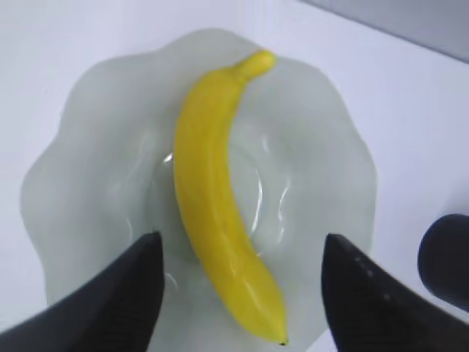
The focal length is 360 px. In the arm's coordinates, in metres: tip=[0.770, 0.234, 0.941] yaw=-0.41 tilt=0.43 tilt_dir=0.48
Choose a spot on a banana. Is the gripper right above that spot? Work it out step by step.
Banana: at (220, 198)
Spot straight below the gripper: (187, 209)
Gap right in the picture: about 0.022 m
Gap up in the picture: about 0.007 m
Picture right, in the arm's axes = (cos(yaw), sin(yaw)) = (cos(-0.41), sin(-0.41)) = (0.917, -0.399)
Picture up, in the arm's axes = (-sin(yaw), cos(yaw)) = (0.399, 0.917)
Move = gap right * picture right + gap up * picture up = 0.022 * (0.917, -0.399) + 0.007 * (0.399, 0.917) = (0.023, -0.002) m
New position = tip + move = (0.770, 0.234) + (0.023, -0.002) = (0.793, 0.232) m
Length of the move = sqrt(0.023^2 + (-0.002)^2) = 0.023 m
Lined up (within 0.02 m)? 0.023 >= 0.02, so no
